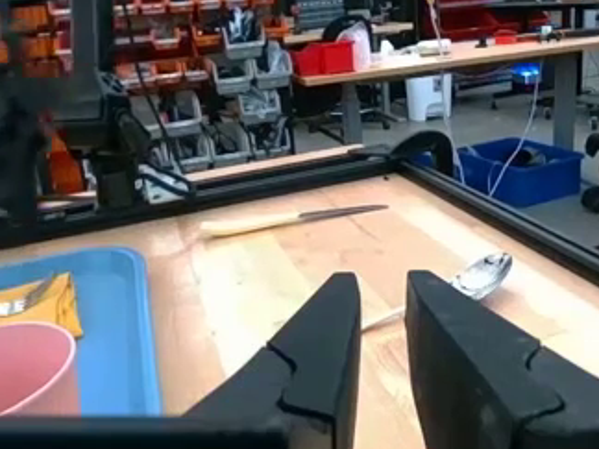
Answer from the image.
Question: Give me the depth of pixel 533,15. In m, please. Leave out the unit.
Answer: 3.40

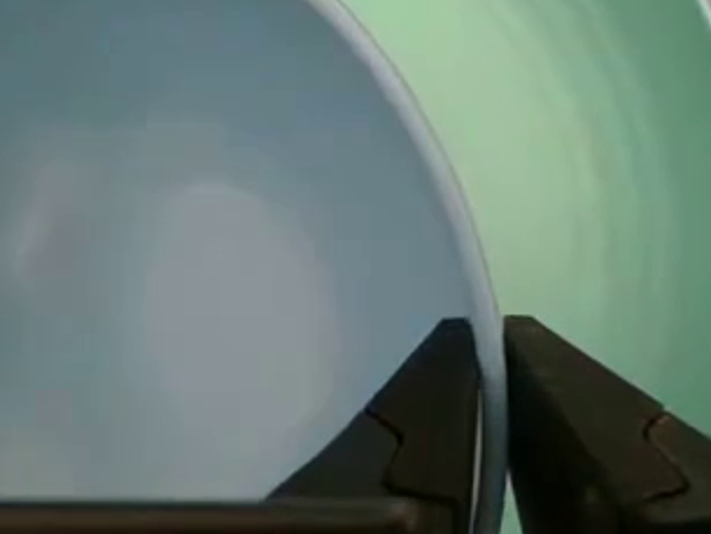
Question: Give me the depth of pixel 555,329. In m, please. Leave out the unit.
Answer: 0.19

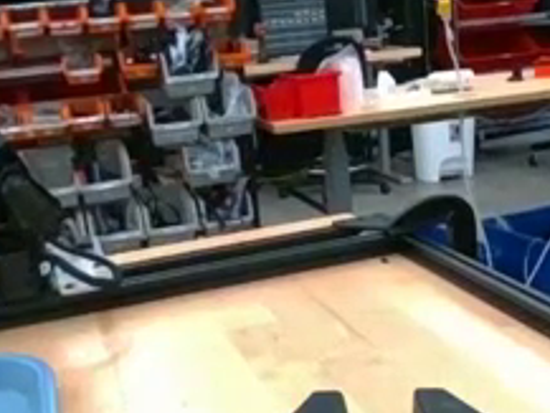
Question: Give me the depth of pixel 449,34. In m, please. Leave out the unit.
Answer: 3.37

